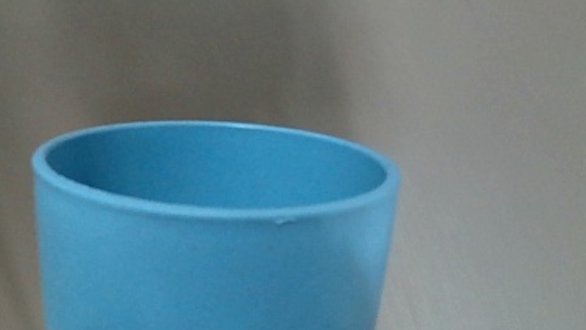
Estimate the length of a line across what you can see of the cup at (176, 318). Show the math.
Real size ≈ 7.1 cm
Edge pixels: (45, 318), (375, 318)
Apparent size = 375 − 45 = 330 px
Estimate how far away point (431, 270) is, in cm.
26.4
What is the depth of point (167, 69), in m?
0.268
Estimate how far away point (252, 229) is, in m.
0.104
